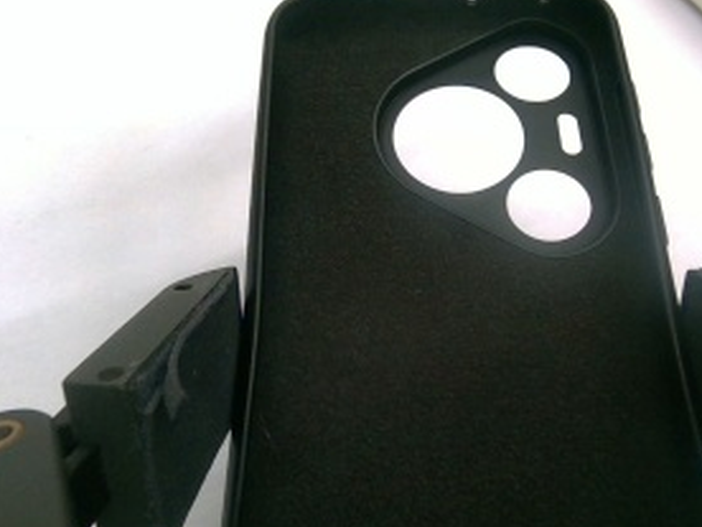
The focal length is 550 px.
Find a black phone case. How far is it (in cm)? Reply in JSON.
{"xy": [471, 454], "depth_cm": 8.0}
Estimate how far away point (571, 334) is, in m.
0.087
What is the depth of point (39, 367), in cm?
14.4
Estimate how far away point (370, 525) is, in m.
0.076
